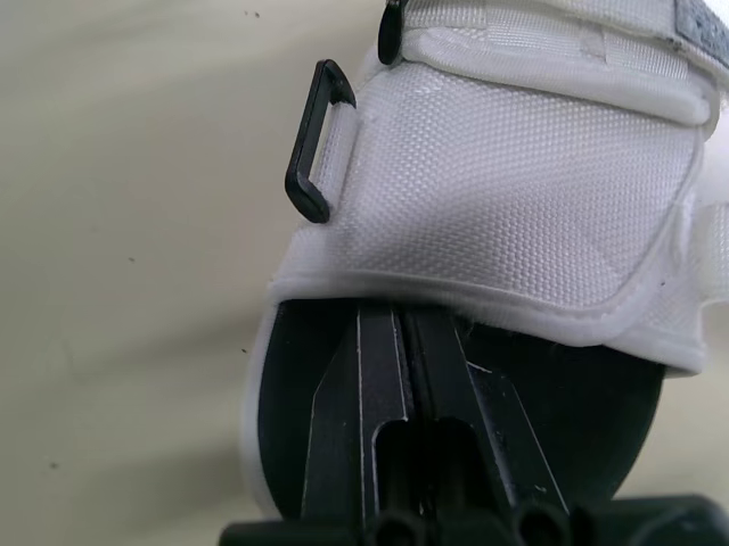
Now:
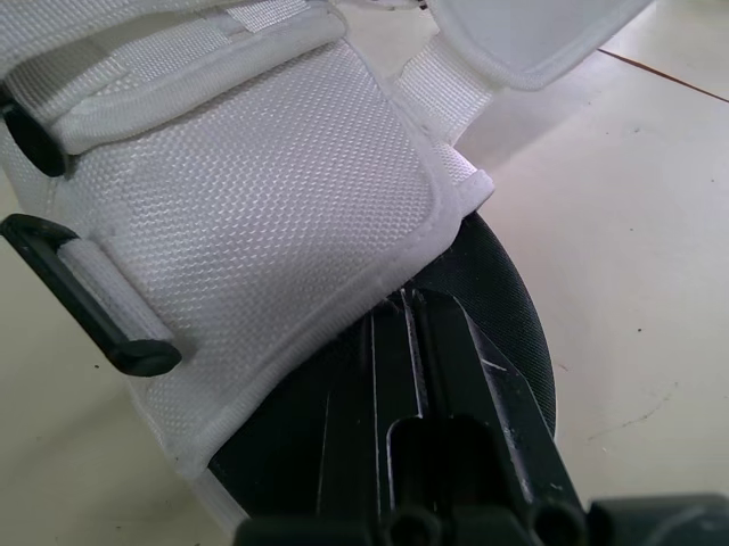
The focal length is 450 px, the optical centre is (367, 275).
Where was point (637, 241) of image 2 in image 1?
out of view
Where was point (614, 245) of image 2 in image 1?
out of view
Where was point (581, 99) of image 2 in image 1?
out of view
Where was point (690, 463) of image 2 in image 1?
out of view
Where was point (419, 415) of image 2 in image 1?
on the gripper
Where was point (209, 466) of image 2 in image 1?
on the gripper
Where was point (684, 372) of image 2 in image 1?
out of view
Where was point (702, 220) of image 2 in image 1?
out of view
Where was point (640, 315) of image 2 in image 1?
out of view
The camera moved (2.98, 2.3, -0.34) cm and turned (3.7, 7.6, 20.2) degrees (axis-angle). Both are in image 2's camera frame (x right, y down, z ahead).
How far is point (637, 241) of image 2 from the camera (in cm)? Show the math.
Match in image 1: out of view, so can't triangulate
Depth by eye: about 15.8 cm
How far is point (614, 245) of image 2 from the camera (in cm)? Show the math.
Match in image 1: out of view, so can't triangulate
Depth by eye: about 15.6 cm
